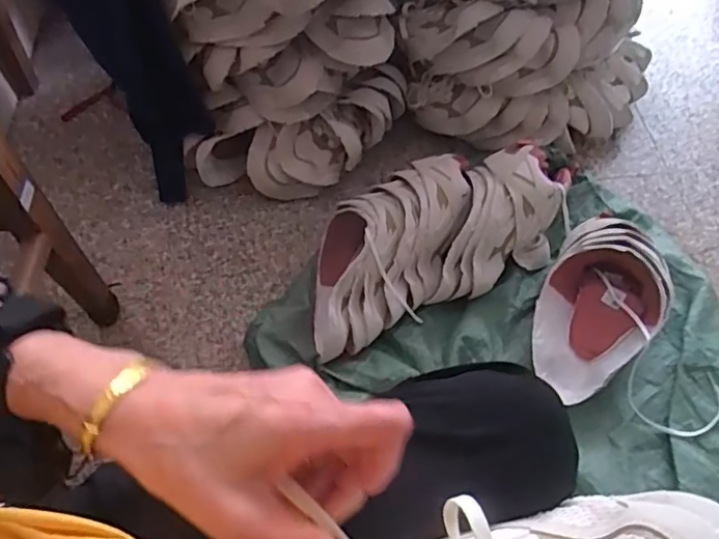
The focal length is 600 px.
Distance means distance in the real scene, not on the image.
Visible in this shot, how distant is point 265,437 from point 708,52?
1464mm

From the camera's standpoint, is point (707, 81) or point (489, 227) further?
point (707, 81)

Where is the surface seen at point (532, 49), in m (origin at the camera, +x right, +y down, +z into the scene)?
(0.263, -0.335, 0.911)

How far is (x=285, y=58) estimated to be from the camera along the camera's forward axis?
939mm

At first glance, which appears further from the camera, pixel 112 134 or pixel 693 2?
pixel 693 2

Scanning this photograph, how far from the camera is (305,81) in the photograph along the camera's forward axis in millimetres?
937

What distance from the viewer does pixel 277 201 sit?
1.06 m

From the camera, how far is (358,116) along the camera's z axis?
41.64 inches

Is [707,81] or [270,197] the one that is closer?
[270,197]

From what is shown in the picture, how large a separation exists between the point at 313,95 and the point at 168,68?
237 mm

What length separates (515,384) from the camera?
1.241 ft

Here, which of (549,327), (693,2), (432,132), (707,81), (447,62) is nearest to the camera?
(549,327)

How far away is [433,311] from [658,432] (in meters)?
0.35

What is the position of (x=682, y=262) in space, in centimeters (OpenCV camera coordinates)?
(51.5, -1.1, 95.5)

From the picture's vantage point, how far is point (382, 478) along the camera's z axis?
0.30 metres

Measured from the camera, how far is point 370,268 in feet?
2.76

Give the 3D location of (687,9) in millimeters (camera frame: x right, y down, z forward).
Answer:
(804, -638, 1472)

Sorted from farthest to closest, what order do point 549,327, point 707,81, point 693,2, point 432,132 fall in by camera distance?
point 693,2 > point 707,81 > point 432,132 > point 549,327

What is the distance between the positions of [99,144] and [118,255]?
290 millimetres

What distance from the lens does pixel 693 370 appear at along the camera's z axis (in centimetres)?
83.9

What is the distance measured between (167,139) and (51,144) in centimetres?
29.9

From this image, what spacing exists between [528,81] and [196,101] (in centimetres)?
54.6

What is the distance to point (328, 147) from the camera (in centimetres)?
104.4
